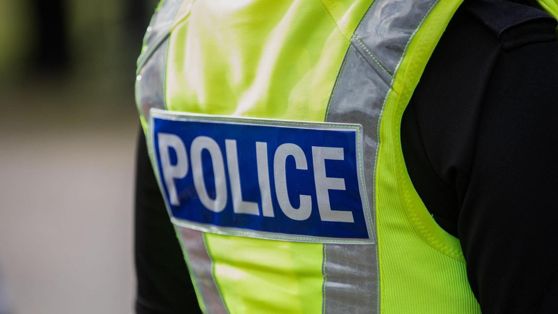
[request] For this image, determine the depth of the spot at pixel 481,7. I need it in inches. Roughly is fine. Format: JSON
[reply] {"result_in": 33}
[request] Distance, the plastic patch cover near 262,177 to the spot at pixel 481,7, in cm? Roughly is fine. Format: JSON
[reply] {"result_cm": 29}
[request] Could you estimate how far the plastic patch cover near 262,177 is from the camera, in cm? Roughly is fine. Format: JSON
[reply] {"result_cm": 95}
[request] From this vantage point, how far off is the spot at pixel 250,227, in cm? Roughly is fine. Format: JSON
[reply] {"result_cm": 98}
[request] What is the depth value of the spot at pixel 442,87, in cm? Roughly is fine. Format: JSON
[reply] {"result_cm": 84}
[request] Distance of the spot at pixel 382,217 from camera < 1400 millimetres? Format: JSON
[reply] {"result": true}
